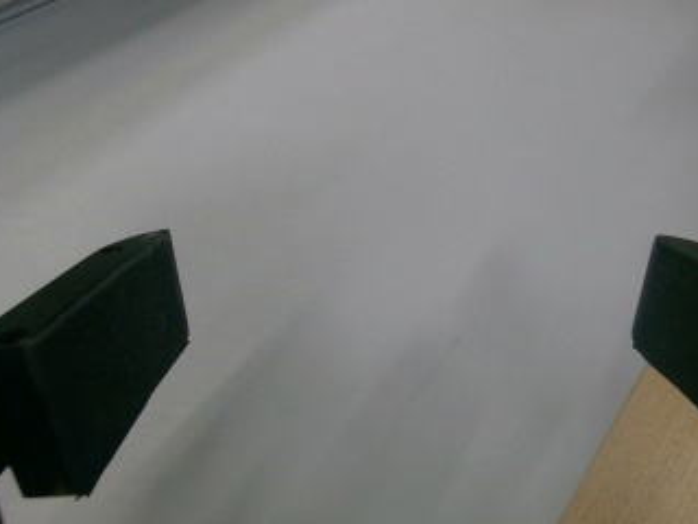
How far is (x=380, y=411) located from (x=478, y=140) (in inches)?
4.07

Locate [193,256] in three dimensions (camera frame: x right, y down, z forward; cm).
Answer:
(-4.6, -0.2, 14.3)

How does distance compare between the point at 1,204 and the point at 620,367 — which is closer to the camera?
the point at 620,367

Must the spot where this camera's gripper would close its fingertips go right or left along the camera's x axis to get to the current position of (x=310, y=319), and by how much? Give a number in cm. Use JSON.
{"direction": "left", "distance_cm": 2.7}

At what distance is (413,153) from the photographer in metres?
0.166

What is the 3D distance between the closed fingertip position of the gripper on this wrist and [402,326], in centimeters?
2.8

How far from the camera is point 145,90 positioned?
0.578 ft

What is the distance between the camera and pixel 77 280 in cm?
7.5

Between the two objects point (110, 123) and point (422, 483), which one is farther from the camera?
point (110, 123)

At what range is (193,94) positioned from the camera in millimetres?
176

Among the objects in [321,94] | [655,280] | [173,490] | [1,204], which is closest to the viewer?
[655,280]

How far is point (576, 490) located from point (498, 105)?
0.439 feet

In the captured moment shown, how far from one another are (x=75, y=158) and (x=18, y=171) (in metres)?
0.017

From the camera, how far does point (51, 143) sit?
0.163 m

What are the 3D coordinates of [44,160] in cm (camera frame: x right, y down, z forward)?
(-9.8, -3.3, 15.9)

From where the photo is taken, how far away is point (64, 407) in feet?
0.213

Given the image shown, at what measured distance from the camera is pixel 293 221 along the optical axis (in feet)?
0.492

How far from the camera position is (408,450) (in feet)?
0.385

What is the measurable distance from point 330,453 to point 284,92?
0.127 metres

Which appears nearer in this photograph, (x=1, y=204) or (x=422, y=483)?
(x=422, y=483)

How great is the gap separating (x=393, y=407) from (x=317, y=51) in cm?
14.1

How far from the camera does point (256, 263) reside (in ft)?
0.467

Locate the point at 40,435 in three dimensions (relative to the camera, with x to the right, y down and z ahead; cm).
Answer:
(-4.0, 2.2, 6.3)

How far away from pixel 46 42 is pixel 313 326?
155 millimetres

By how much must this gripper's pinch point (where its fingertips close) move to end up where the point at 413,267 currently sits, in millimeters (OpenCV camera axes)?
(3, 0, 32)

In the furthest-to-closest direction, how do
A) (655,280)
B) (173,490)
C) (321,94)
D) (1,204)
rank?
1. (321,94)
2. (1,204)
3. (173,490)
4. (655,280)

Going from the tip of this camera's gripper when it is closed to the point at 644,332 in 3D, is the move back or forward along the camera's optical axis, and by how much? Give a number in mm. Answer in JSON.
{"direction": "back", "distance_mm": 28}
